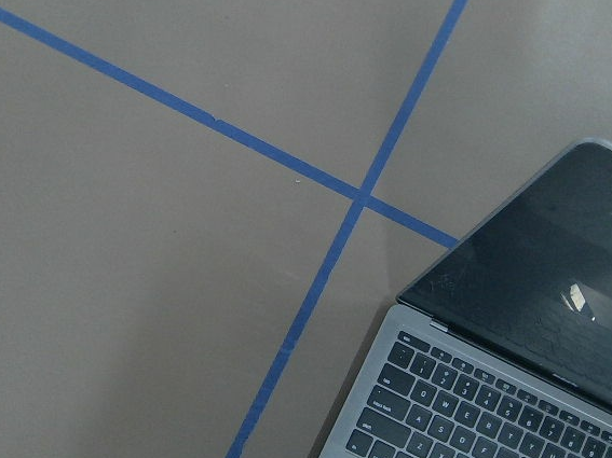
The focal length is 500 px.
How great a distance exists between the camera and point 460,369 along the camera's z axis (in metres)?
0.40

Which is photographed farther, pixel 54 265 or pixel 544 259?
pixel 54 265

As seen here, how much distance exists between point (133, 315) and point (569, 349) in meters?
0.34

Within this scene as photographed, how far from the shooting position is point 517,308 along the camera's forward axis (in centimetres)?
35.9

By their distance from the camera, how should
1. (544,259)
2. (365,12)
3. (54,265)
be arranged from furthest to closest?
(365,12) → (54,265) → (544,259)

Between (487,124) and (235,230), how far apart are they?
22.4 centimetres

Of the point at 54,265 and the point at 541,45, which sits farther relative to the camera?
the point at 541,45

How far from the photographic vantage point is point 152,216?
396 millimetres

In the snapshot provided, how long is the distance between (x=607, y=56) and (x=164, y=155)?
378 mm

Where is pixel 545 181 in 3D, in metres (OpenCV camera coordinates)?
(0.120, -0.024, 0.252)

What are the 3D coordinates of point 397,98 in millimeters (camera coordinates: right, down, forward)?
(75, -107, 413)

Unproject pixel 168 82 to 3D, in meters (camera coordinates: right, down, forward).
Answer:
(-0.110, -0.118, 0.403)

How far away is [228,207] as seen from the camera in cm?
40.0

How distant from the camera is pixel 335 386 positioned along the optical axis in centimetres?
39.8

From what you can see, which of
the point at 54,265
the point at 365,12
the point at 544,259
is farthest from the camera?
the point at 365,12

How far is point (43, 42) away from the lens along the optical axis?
0.40 metres

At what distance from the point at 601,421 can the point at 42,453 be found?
1.447ft

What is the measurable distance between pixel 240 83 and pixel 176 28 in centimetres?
6.8

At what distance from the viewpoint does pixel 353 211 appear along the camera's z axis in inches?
16.00

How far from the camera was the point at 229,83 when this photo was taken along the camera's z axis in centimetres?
40.6

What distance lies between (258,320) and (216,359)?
0.04m

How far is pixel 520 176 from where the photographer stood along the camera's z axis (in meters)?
0.42
